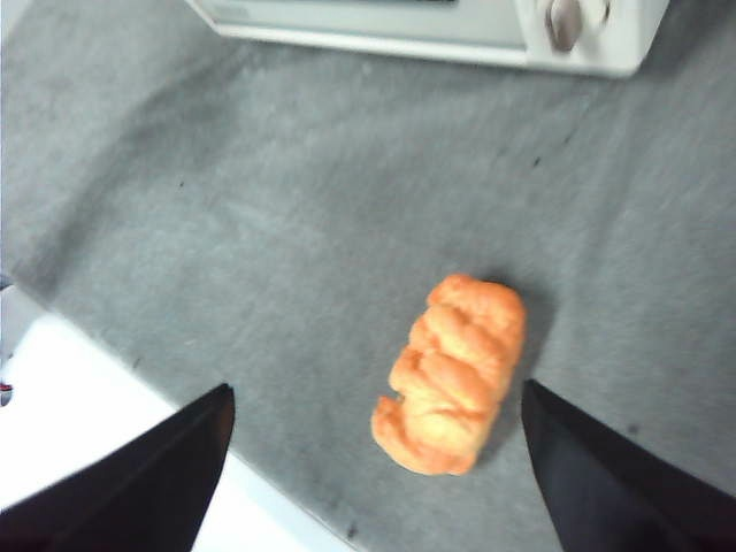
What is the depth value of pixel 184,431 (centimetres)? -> approx. 9.7 cm
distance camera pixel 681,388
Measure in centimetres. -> approx. 25.4 cm
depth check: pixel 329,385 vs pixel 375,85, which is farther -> pixel 375,85
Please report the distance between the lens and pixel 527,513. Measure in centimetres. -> approx. 26.4 cm
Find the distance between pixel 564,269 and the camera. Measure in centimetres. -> approx. 29.7 cm
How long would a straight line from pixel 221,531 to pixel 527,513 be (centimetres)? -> approx. 19.3 cm
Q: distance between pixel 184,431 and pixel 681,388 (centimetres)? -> approx. 24.3 cm
